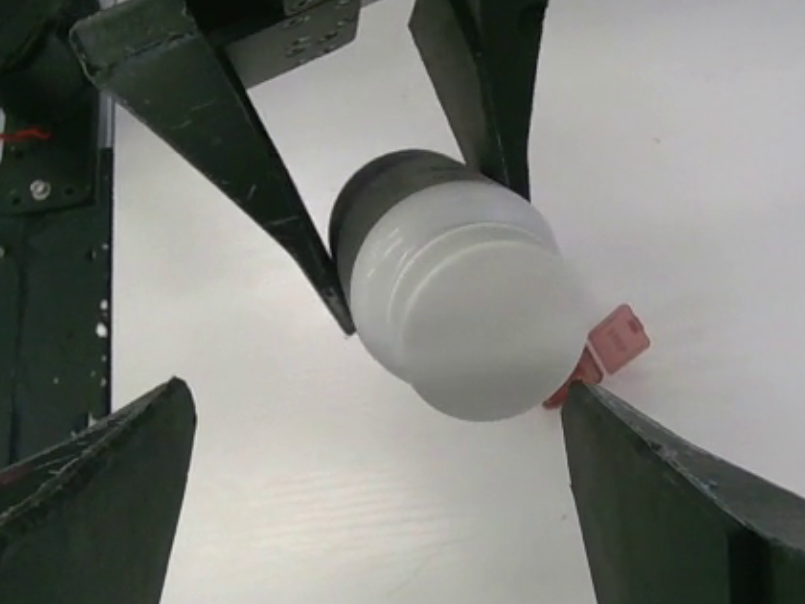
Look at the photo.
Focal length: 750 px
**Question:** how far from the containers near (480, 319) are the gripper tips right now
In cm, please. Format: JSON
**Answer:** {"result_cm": 2.6}

